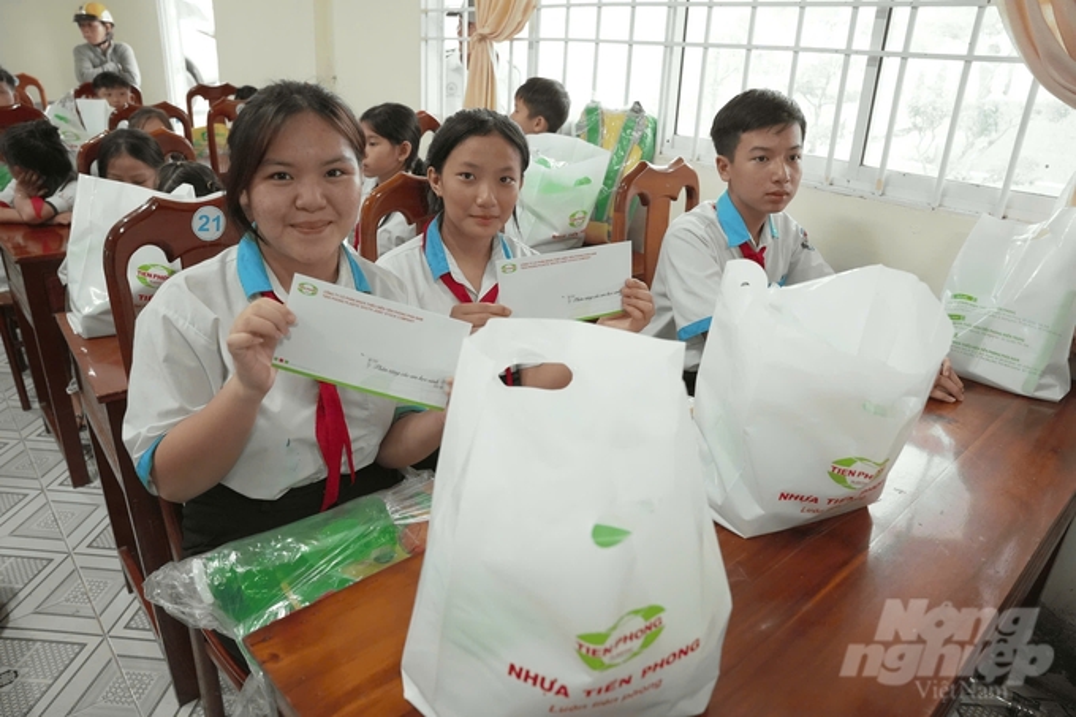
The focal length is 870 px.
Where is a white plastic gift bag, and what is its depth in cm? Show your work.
Pixel: (812, 390)
Edge pixels: (720, 523), (894, 273)
Size in the image = √((894 - 720)² + (523 - 273)²) = 305 px
True size ≈ 40.8 cm
Depth = focal length · true size / size in the image = 870 · 40.8 / 305 = 116.4 cm
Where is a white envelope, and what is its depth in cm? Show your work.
Pixel: (371, 344)
Edge pixels: (296, 323), (454, 367)
Size in the image = √((454 - 296)² + (367 - 323)²) = 164 px
True size ≈ 20.6 cm
Depth = focal length · true size / size in the image = 870 · 20.6 / 164 = 109.3 cm
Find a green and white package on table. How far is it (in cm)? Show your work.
Pixel: (293, 561)
Edge pixels: (166, 608), (429, 507)
Size in the image = √((429 - 166)² + (608 - 507)²) = 282 px
True size ≈ 40.0 cm
Depth = focal length · true size / size in the image = 870 · 40.0 / 282 = 123.4 cm
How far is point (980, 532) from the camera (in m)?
1.25
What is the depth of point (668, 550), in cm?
83.3
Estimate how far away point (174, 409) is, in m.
1.24
